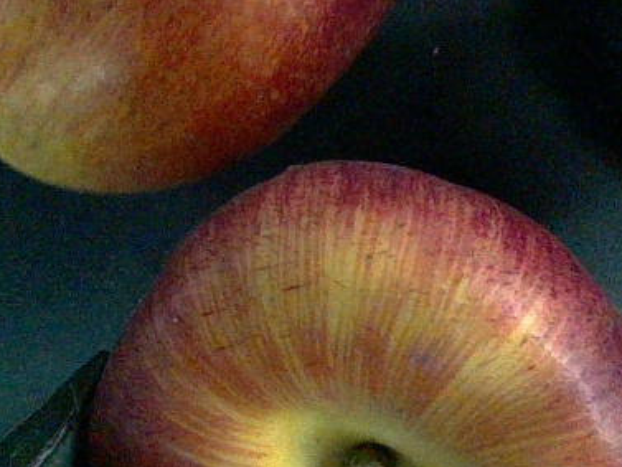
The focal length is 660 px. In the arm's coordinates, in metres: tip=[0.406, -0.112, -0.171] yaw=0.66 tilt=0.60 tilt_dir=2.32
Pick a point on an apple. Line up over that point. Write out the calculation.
Apple: pixel (375, 373)
Spot straight below the gripper: (368, 379)
Offset right in the picture ~ -0.001 m
Offset up in the picture ~ 0.006 m
Picture right, in the arm's axes = (cos(yaw), sin(yaw)) = (cos(0.66), sin(0.66)) = (0.790, 0.613)
Picture up, in the arm's axes = (-sin(yaw), cos(yaw)) = (-0.613, 0.790)
Move = offset right * picture right + offset up * picture up = -0.001 * (0.790, 0.613) + 0.006 * (-0.613, 0.790) = (-0.004, 0.004) m
Target = tip + move = (0.406, -0.112) + (-0.004, 0.004) = (0.402, -0.108) m
Length of the move = sqrt((-0.004)**2 + 0.004**2) = 0.006 m
Lined up already (within 0.02 m)? 0.006 < 0.02, so yes
